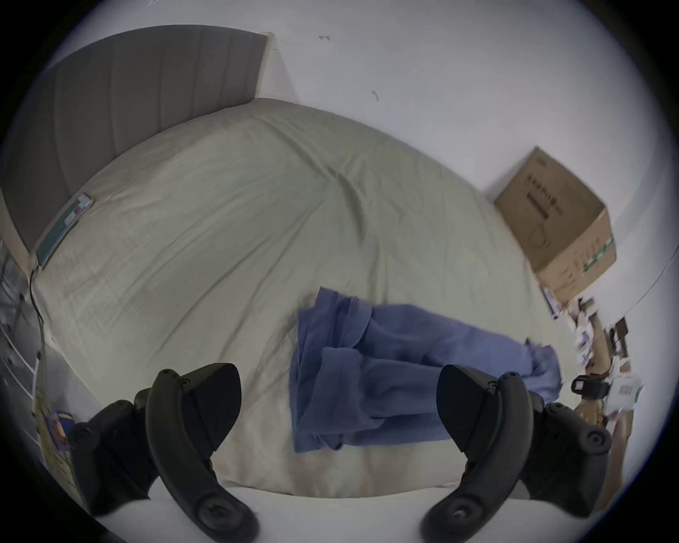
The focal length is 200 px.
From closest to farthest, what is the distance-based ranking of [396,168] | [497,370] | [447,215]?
[497,370] < [447,215] < [396,168]

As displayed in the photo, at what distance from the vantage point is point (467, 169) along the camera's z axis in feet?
2.920

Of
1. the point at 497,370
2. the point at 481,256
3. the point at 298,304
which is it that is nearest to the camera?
the point at 298,304

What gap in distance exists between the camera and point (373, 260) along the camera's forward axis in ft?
0.903

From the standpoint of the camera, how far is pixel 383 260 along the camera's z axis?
283 millimetres

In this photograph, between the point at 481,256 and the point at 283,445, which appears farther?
the point at 481,256

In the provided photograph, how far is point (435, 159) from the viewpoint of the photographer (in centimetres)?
89.9

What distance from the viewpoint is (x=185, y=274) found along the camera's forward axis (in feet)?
0.560

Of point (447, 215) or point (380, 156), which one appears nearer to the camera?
point (447, 215)

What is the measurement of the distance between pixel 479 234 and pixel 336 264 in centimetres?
49.7

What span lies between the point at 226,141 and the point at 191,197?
0.222 m

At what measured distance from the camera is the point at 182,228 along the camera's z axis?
198 millimetres

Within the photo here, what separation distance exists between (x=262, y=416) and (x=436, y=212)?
0.515 metres

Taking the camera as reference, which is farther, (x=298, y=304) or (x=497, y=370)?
(x=497, y=370)

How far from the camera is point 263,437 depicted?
0.391ft

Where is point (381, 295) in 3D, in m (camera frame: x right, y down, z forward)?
(0.052, 0.028, 0.246)

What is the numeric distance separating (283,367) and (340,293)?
0.313 ft

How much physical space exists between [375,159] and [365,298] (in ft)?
1.521

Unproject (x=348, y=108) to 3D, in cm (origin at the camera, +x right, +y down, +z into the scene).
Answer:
(4.0, -81.0, 77.8)

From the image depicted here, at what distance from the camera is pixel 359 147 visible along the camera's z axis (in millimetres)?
542

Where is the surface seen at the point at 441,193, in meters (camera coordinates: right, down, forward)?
(0.327, -0.254, 0.563)

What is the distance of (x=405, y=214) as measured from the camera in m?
0.382

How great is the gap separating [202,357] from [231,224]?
163 mm
